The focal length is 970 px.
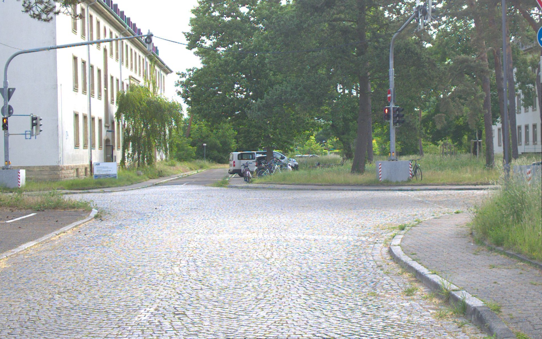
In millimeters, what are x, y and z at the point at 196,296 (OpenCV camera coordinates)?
(-778, 1389, 10391)

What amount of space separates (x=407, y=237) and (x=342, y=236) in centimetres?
143

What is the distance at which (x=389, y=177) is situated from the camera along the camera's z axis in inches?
1674

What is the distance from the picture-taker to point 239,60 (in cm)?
6012

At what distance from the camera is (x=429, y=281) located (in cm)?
1142

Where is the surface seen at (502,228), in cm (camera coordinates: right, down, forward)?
(351, 93, 1455)

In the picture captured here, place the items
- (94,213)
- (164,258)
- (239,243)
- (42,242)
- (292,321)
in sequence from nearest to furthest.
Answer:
(292,321) → (164,258) → (239,243) → (42,242) → (94,213)

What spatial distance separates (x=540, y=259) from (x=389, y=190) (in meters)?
24.9

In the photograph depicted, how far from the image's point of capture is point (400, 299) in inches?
407

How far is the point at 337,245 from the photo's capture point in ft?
53.2

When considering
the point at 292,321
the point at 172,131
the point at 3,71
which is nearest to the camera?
the point at 292,321

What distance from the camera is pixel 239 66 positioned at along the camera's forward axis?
198 feet

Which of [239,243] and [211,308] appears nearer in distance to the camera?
[211,308]

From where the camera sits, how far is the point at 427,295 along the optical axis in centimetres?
1078

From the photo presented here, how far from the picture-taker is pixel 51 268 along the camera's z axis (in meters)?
13.4

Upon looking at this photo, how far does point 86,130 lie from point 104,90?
711 cm

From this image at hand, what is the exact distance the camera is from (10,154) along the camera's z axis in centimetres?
5407

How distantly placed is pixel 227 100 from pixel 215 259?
49.3 m

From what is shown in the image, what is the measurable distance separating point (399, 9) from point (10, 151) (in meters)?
23.5

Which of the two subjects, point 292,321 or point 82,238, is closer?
point 292,321

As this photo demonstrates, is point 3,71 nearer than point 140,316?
No

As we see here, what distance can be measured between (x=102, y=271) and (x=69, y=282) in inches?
44.2

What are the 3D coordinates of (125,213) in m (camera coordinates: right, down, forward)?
(-3.77, 1.25, 25.41)
